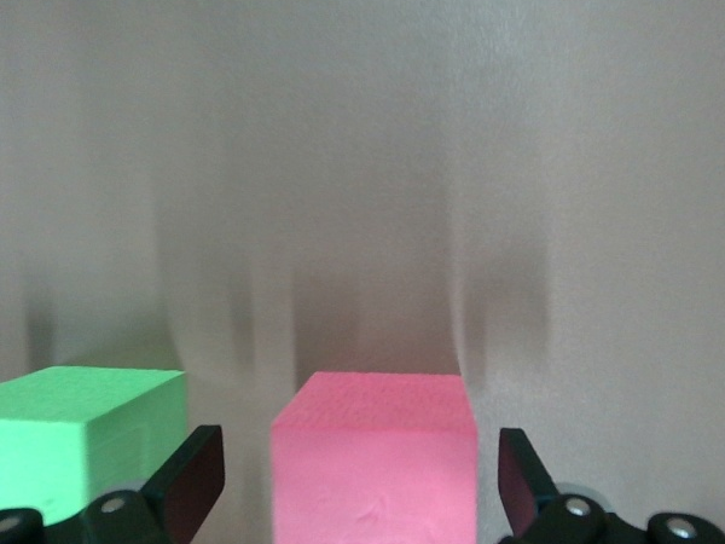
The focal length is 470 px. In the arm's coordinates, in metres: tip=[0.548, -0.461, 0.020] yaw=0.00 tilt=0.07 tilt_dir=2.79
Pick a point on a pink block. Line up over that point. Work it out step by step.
Pink block: at (371, 467)
Spot straight below the gripper: (361, 454)
Gap right in the image ≈ 0.008 m
Gap up in the image ≈ 0.014 m, ignoring height (the point only appears below the landing spot because of the viewpoint)
Image right, in the arm's axes = (cos(yaw), sin(yaw)) = (cos(0.00), sin(0.00)) = (1.000, 0.000)
Image up, in the arm's axes = (-sin(yaw), cos(yaw)) = (0.000, 1.000)
Move = gap right × image right + gap up × image up = 0.008 × (1.000, 0.000) + 0.014 × (0.000, 1.000) = (0.008, 0.014) m
New position = tip + move = (0.548, -0.461) + (0.008, 0.014) = (0.556, -0.447) m
Length of the move = √(0.008² + 0.014²) = 0.016 m
Lined up to begin with (within 0.02 m)? 0.016 < 0.02, so yes
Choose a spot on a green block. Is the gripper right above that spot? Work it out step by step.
Green block: at (88, 435)
Spot straight below the gripper: (361, 454)
Gap right in the image ≈ -0.080 m
Gap up in the image ≈ 0.017 m
Image right, in the arm's axes = (cos(yaw), sin(yaw)) = (cos(0.00), sin(0.00)) = (1.000, 0.000)
Image up, in the arm's axes = (-sin(yaw), cos(yaw)) = (0.000, 1.000)
Move = gap right × image right + gap up × image up = -0.080 × (1.000, 0.000) + 0.017 × (0.000, 1.000) = (-0.080, 0.017) m
New position = tip + move = (0.548, -0.461) + (-0.080, 0.017) = (0.468, -0.444) m
Length of the move = √((-0.080)² + 0.017²) = 0.082 m
Lined up (within 0.02 m)? 0.082 ≥ 0.02, so no
